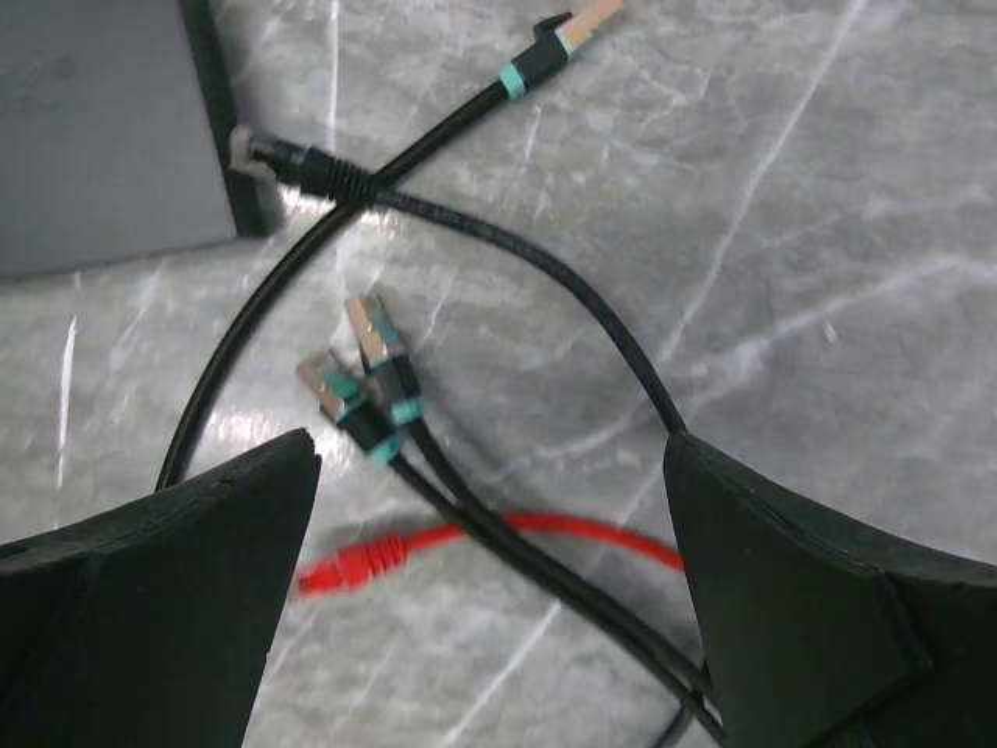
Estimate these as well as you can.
Looking down the gripper's axis, the fingertips are behind the switch near (x=94, y=127) by 0.079 m.
The remaining forward travel before the fingers are even with the teal-banded plugs near (x=399, y=379) is 0.043 m.
The TCP must translate sideways to align with the switch near (x=94, y=127), by 0.112 m left.
The lateral offset of the teal-banded plugs near (x=399, y=379) from the gripper fingertips is 0.031 m left.
